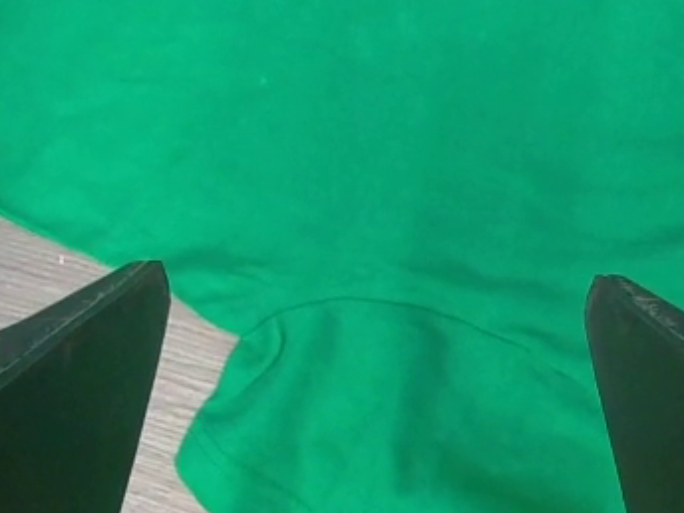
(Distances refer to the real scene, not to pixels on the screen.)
line length pixel (663, 392) to pixel (515, 404): 0.20 meters
distance between pixel (46, 325) and pixel (120, 203): 0.25 meters
Euclidean pixel (160, 484)–pixel (303, 352): 0.09 meters
